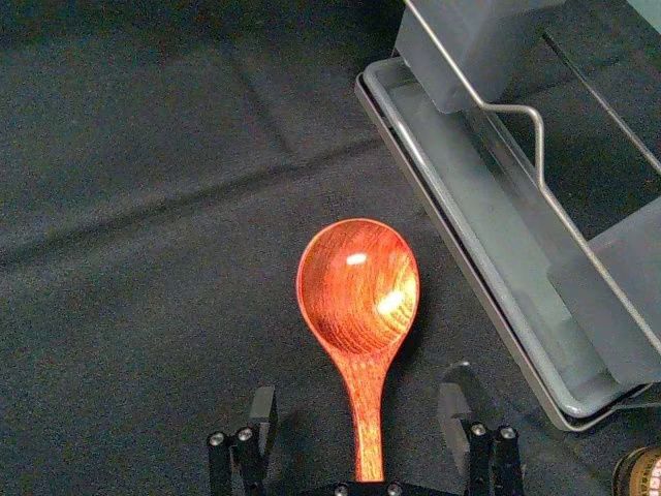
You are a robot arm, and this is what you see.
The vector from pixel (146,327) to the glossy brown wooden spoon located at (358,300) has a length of 109 millimeters.
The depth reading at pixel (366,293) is 212 millimeters.
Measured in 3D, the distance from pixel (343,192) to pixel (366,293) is 69 millimeters.
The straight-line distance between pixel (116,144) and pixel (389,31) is 218 millimeters.
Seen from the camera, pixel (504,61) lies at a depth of 198 millimeters.
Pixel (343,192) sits 249 millimeters from the camera.
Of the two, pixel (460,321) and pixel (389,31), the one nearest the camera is pixel (460,321).
